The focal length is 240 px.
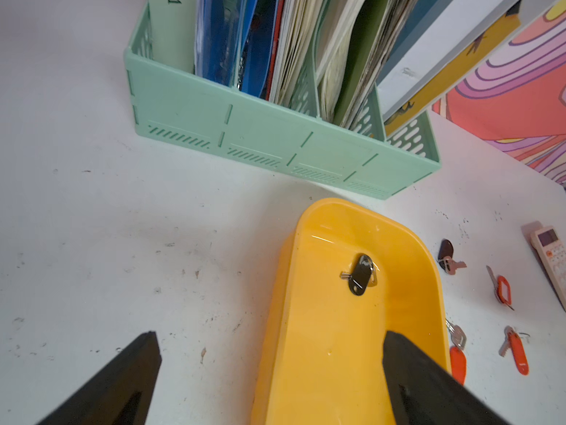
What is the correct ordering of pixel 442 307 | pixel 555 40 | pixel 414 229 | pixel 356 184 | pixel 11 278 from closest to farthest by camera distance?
pixel 11 278 → pixel 442 307 → pixel 356 184 → pixel 414 229 → pixel 555 40

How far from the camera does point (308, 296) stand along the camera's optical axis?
0.853 ft

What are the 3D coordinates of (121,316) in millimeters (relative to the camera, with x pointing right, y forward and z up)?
(-129, 188, -77)

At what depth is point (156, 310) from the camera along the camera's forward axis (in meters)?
0.199

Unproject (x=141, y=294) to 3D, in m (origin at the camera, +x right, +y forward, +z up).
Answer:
(-0.119, 0.198, -0.064)

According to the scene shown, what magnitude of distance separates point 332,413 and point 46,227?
0.288 meters

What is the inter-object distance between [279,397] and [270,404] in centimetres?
7.3

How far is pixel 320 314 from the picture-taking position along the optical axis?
0.258m

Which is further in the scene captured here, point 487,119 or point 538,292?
point 487,119

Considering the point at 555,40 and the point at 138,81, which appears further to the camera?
the point at 555,40

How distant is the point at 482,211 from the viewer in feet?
1.524

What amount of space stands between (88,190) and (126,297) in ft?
0.316

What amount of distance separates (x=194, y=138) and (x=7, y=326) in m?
0.197

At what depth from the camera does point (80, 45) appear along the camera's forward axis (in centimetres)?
25.0

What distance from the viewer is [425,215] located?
393 millimetres

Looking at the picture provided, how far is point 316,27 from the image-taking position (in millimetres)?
246

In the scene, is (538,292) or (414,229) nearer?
(414,229)

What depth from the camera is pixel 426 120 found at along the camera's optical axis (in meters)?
0.316

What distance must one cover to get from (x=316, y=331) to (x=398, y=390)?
0.559 feet

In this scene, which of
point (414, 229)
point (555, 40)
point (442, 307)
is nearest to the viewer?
point (442, 307)

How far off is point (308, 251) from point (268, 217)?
0.058m

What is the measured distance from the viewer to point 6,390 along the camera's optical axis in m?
0.149

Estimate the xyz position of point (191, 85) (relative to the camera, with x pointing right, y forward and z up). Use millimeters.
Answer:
(-74, 190, 95)
